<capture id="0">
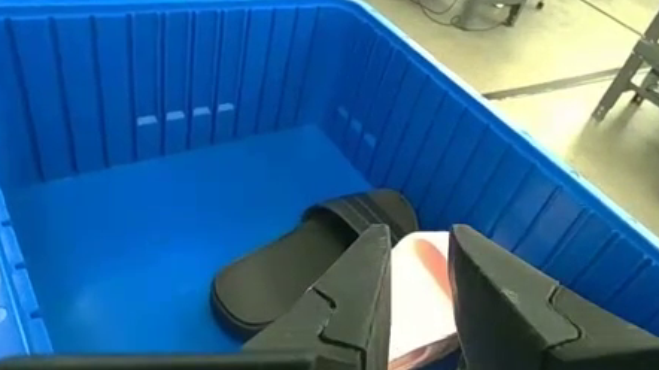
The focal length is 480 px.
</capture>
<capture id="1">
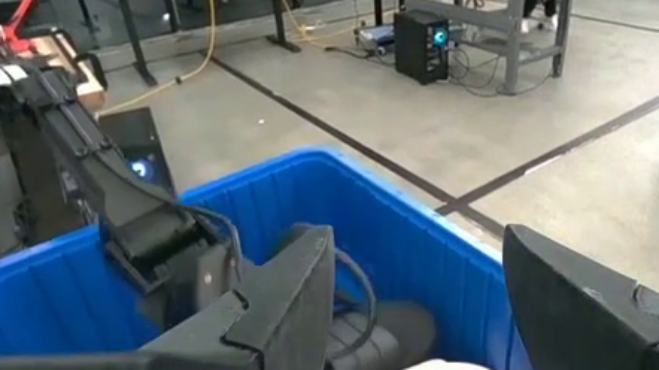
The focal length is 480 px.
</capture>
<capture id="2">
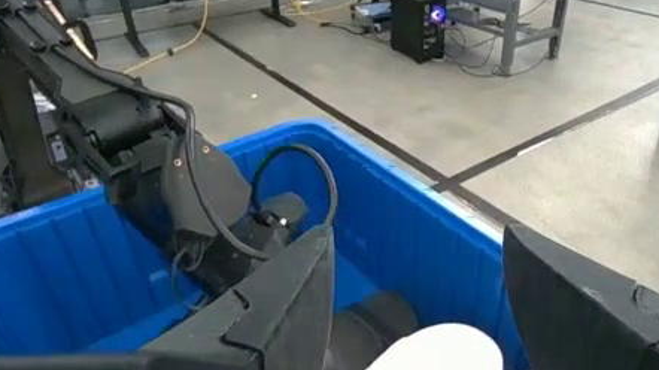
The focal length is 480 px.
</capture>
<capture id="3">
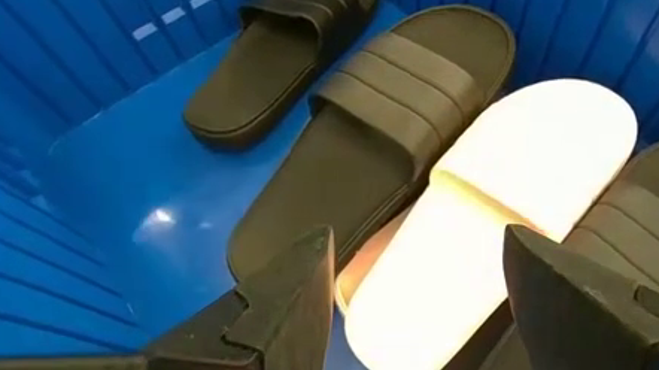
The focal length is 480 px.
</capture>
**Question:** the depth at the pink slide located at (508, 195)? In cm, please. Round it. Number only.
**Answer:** 30

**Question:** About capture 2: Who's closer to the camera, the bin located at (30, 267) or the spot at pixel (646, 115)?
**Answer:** bin located at (30, 267)

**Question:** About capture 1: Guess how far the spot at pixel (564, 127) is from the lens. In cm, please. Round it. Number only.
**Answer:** 287

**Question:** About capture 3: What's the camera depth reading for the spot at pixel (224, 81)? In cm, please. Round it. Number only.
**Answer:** 48

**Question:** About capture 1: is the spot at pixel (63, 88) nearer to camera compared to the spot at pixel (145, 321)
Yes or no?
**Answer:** Yes

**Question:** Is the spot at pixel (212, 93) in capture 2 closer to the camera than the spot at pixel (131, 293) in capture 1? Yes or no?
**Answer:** No

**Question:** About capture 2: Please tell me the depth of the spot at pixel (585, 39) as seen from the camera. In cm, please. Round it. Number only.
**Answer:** 386

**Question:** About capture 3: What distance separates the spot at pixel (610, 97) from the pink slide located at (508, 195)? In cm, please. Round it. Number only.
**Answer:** 11

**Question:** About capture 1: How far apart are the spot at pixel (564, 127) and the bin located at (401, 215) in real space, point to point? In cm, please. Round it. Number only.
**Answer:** 271

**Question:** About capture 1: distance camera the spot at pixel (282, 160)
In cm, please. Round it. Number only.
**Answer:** 69

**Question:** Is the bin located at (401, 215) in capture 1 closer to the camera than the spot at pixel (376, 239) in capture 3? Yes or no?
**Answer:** No

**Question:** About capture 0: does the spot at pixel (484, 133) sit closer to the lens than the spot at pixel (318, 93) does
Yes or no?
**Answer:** Yes

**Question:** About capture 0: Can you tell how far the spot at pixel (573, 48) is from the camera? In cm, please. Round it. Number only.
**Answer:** 359

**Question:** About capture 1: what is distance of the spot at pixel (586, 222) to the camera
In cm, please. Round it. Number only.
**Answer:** 210

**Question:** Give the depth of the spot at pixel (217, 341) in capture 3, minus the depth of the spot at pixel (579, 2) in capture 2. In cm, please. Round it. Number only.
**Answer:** -468

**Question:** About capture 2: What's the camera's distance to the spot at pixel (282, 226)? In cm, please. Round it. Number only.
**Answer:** 42

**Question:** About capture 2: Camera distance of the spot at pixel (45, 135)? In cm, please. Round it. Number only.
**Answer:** 69

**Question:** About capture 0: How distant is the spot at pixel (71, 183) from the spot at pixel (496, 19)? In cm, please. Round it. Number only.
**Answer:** 358

